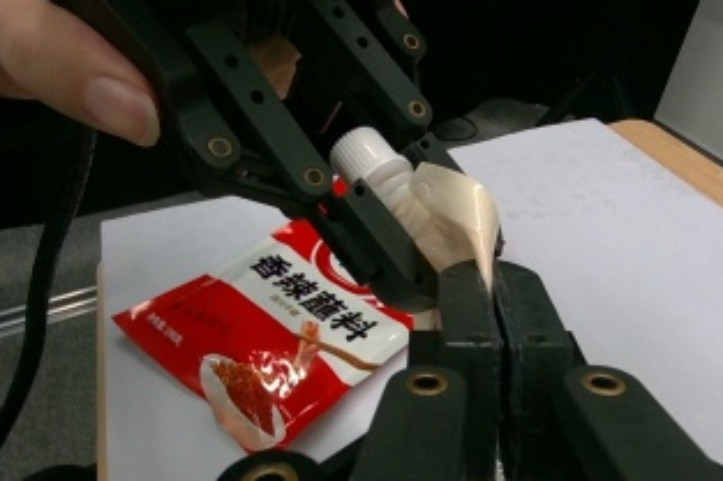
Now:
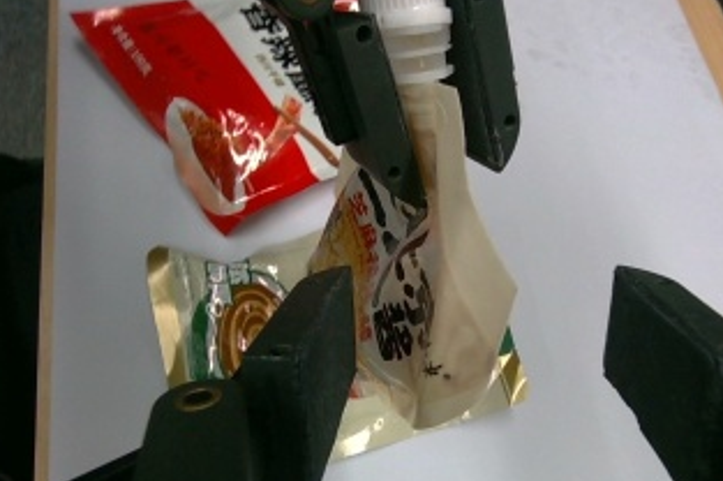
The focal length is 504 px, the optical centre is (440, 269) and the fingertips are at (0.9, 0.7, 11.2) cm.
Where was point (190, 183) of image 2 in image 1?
[230, 429]
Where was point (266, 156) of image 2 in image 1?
[296, 378]
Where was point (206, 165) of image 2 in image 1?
[242, 406]
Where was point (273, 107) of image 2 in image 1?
[294, 334]
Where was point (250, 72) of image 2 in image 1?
[268, 312]
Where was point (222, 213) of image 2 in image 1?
[265, 448]
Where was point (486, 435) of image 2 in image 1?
out of view
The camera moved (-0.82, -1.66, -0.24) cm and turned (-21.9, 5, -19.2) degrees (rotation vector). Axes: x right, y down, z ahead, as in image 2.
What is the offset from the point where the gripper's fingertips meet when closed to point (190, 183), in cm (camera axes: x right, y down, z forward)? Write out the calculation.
In image 1: (230, 429)
Lens distortion: small
With the camera's turn undone = (230, 429) rotated by (21.9, -5, 19.2) degrees = (171, 151)
Disparity in y = 151 - 183 = -32 px
Pixels from centre = 151 - 269 = -118 px
Depth = (focal length · move down - pixels from centre · move ahead) / disparity = (504 · (-1.66) - (-118) · (-0.24)) / (-32) = (-836.64 - 28.32) / (-32) = -864.96 / (-32) = 27.0 cm
Right of the camera = (x - centre x) · depth / focal length = (190 - 440) · 27.0 / 504 = -13.4 cm
Down from the camera = (y - centre y) · depth / focal length = (183 - 269) · 27.0 / 504 = -4.6 cm
From the fingertips = (right, down, depth) - fingertips = (-13.4, -4.6, 27.0) - (0.9, 0.7, 11.2) = (-14.3, -5.3, 15.8) cm
Would closing now pinch that exact spot? no
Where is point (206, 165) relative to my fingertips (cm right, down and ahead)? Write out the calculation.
In image 1: (242, 406)
Lens distortion: small
With the camera's turn undone = (242, 406) rotated by (21.9, -5, 19.2) degrees = (188, 132)
Disparity in y = 132 - 165 = -33 px
Pixels from centre = 132 - 269 = -137 px
Depth = (focal length · move down - pixels from centre · move ahead) / disparity = (504 · (-1.66) - (-137) · (-0.24)) / (-33) = (-836.64 - 32.88) / (-33) = -869.52 / (-33) = 26.3 cm
Right of the camera = (x - centre x) · depth / focal length = (206 - 440) · 26.3 / 504 = -12.2 cm
Down from the camera = (y - centre y) · depth / focal length = (165 - 269) · 26.3 / 504 = -5.4 cm
From the fingertips = (right, down, depth) - fingertips = (-12.2, -5.4, 26.3) - (0.9, 0.7, 11.2) = (-13.1, -6.1, 15.1) cm
Would closing now pinch that exact spot? no
